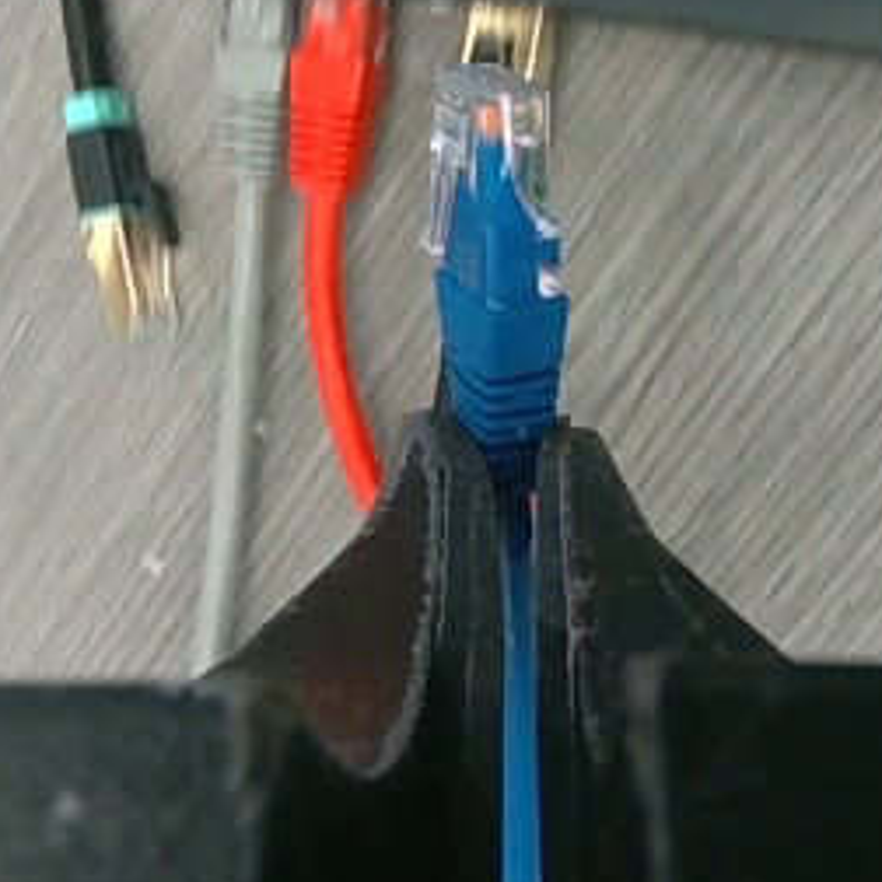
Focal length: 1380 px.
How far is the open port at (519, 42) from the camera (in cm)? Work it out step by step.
Actual size ~ 1.4 cm
Edges: (463, 33), (553, 48)
Size in the image = sqrt((553 - 463)**2 + (48 - 33)**2) = 91 px
Distance from the camera = focal length * actual size / size in the image = 1380 * 1.4 / 91 = 21.2 cm
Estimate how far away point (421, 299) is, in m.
0.23
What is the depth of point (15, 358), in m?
0.26
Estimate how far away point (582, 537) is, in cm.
10.7
